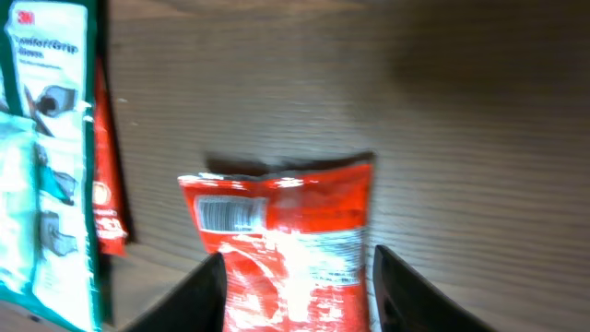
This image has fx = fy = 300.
Ignoring sideways offset, the red snack bag near column 283, row 222 is ahead of the fingertips along the gripper's pointing direction by 5.7 cm.
The along-axis distance from the fingertips to the pack near column 48, row 37 works out to 13.5 cm.
The TCP must translate sideways to align with the pack near column 48, row 37, by 15.8 cm to the left.
In the left-right direction, the red snack bag near column 283, row 222 is displaced from the claw by 0.5 cm to the left.
